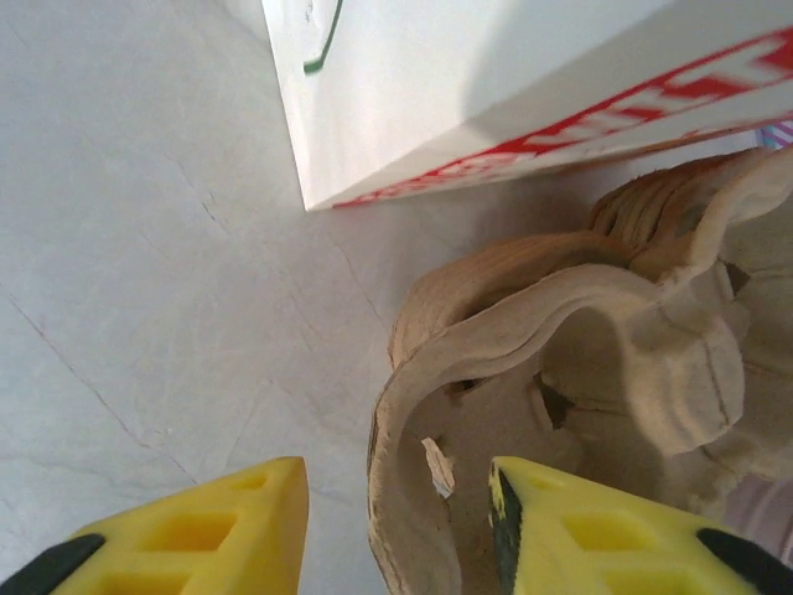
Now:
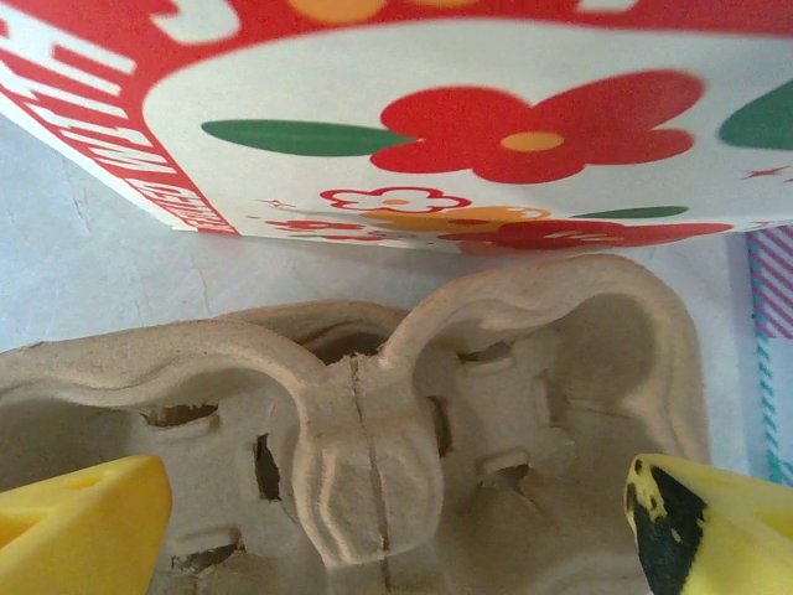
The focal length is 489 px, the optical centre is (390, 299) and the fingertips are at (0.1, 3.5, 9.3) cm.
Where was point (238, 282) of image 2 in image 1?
[377, 249]
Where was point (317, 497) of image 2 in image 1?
[670, 399]
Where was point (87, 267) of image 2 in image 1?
[235, 271]
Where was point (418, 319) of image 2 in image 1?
[715, 223]
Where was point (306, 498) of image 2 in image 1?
[660, 403]
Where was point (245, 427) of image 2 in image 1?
[523, 371]
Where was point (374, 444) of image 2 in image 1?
[706, 340]
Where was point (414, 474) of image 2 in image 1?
[732, 357]
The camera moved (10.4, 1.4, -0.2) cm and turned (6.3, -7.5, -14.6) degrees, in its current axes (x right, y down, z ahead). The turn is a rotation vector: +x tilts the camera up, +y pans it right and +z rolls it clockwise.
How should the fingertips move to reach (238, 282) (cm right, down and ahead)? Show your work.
In image 1: (377, 249)
Lens distortion: small
With the camera's turn undone = (377, 249) rotated by (-6.3, 7.5, 14.6) degrees = (447, 309)
Parallax in x = 447 - 238 = 209 px
Pixels from centre = 447 - 390 = 57 px
Depth = (focal length · move right - pixels from centre · move ahead) / parallax = (489 · 10.4 - 57 · (-0.2)) / 209 = (5085.6 - (-11.4)) / 209 = 5097 / 209 = 24.4 cm
Right of the camera = (x - centre x) · depth / focal length = (238 - 390) · 24.4 / 489 = -7.6 cm
Down from the camera = (y - centre y) · depth / focal length = (282 - 299) · 24.4 / 489 = -0.8 cm
Offset = (right, down, depth) - fingertips = (-7.6, -0.8, 24.4) - (0.1, 3.5, 9.3) = (-7.7, -4.3, 15.1) cm
Between the fingers? no
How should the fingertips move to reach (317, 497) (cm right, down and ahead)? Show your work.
In image 1: (670, 399)
Lens distortion: small
With the camera's turn undone = (670, 399) rotated by (-6.3, 7.5, 14.6) degrees = (728, 554)
Parallax in x = 728 - 317 = 411 px
Pixels from centre = 728 - 390 = 338 px
Depth = (focal length · move right - pixels from centre · move ahead) / parallax = (489 · 10.4 - 338 · (-0.2)) / 411 = (5085.6 - (-67.6)) / 411 = 5153.2 / 411 = 12.5 cm
Right of the camera = (x - centre x) · depth / focal length = (317 - 390) · 12.5 / 489 = -1.9 cm
Down from the camera = (y - centre y) · depth / focal length = (497 - 299) · 12.5 / 489 = 5.1 cm
Offset = (right, down, depth) - fingertips = (-1.9, 5.1, 12.5) - (0.1, 3.5, 9.3) = (-2.0, 1.6, 3.2) cm
Between the fingers? no
